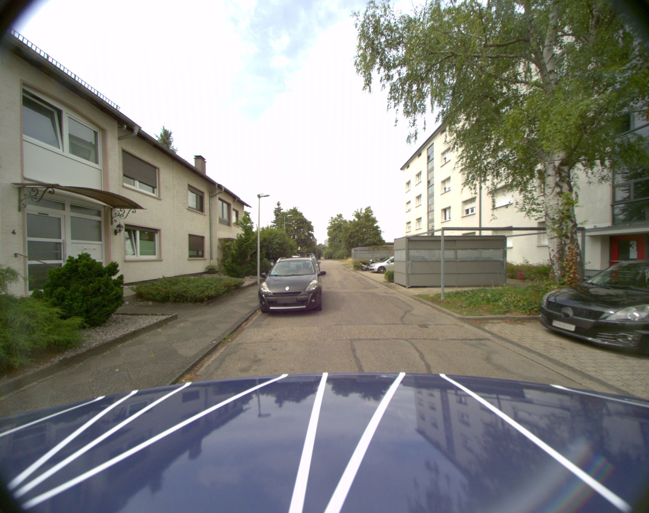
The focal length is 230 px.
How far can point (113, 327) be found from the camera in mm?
4705

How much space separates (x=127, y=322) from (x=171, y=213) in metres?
7.81

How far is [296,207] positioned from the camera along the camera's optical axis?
154 ft

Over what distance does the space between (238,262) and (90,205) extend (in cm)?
648

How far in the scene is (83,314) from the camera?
378 cm

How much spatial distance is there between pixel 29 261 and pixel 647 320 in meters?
11.8

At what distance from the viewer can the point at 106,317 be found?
403cm

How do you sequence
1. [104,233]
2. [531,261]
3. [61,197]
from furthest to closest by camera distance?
[531,261]
[104,233]
[61,197]

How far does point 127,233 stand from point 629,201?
19625mm

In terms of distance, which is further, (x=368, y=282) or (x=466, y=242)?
(x=368, y=282)

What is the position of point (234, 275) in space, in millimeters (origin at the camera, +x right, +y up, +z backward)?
(-4748, -858, -11929)

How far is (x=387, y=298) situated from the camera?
29.2 ft

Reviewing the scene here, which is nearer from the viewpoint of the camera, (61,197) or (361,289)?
(61,197)

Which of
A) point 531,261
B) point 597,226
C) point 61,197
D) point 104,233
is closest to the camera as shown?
point 61,197

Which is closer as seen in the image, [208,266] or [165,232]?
[165,232]

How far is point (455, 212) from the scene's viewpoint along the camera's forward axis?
20.2 m

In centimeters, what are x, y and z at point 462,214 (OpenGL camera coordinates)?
(1159, 377, -1938)

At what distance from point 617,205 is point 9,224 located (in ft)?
63.2

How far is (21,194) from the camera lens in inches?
199

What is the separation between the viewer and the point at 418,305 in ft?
24.5

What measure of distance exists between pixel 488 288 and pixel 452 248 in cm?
271

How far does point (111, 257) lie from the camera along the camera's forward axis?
7.20 m

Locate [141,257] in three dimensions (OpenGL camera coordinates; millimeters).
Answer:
(-7753, 65, -9605)
